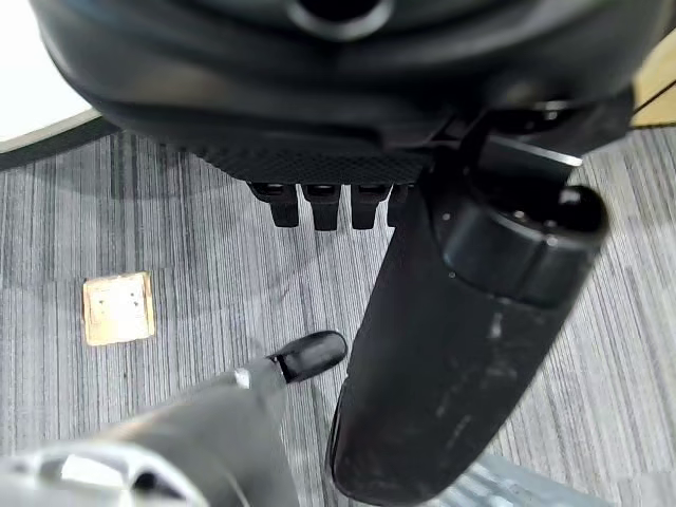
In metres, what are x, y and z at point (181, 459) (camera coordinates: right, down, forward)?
(-0.067, 0.076, 0.125)

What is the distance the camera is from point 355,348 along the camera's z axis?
0.237 ft

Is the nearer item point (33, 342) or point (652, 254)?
point (33, 342)

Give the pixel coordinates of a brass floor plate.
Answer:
(119, 310)

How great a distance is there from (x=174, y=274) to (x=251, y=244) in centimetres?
14.9

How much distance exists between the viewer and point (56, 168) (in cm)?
61.8

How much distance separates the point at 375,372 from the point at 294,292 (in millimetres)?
554

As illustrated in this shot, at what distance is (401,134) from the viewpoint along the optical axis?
0.055 m

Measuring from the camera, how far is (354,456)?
7.5cm

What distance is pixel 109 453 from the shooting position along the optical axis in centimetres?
11.7

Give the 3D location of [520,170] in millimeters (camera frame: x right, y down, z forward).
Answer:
(26, -15, 49)

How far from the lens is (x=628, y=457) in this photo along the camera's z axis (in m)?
0.587

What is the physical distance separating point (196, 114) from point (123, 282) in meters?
0.666

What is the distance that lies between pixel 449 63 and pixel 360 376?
57 millimetres

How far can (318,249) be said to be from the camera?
62.3 cm

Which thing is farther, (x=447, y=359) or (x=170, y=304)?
(x=170, y=304)

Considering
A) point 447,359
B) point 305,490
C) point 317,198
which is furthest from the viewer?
point 305,490

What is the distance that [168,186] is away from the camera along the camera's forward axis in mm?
627
